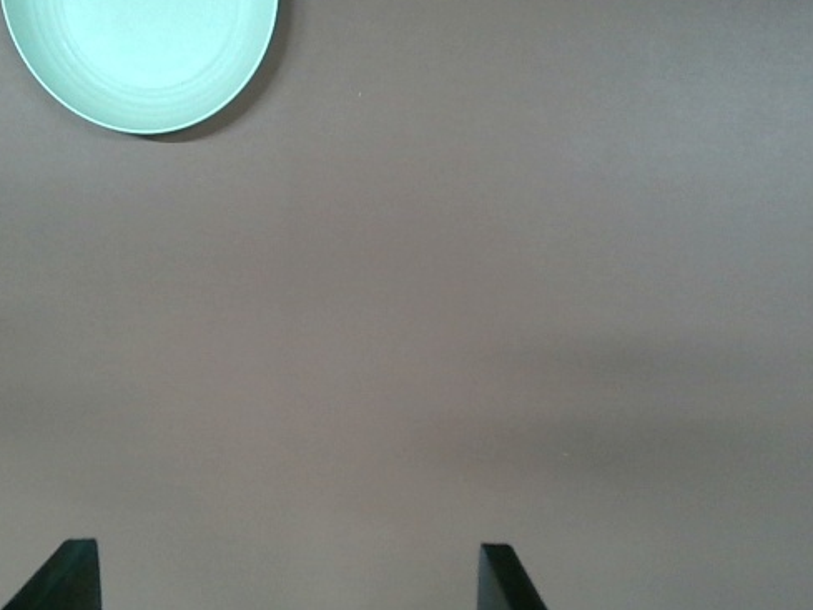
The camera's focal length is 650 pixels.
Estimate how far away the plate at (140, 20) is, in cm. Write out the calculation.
Physical size ~ 21.7 cm
Opposite edges: (9, 28), (273, 28)
Apparent size = 273 - 9 = 264 px
Depth = focal length * physical size / apparent size = 650 * 21.7 / 264 = 53.4 cm
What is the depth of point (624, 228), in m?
0.552
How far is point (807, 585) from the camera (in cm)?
60.8
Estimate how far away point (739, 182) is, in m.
0.540
